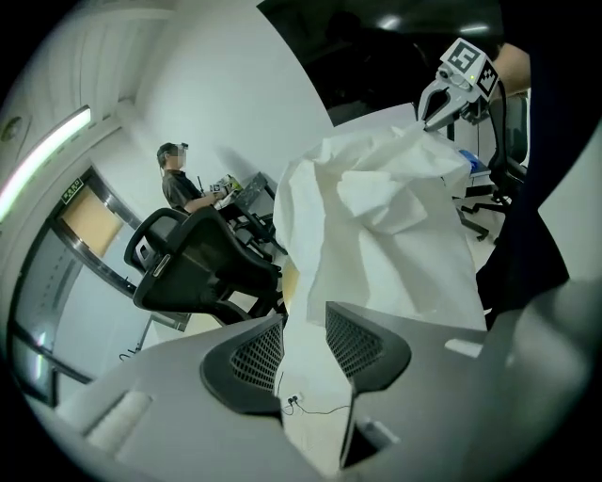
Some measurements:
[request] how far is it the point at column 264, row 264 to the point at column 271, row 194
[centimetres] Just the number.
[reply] 95.2
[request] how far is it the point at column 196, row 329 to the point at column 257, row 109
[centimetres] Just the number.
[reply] 267.4
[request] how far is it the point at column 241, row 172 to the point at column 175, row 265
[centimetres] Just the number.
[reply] 127.6
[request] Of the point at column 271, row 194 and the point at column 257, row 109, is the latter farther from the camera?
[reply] No.
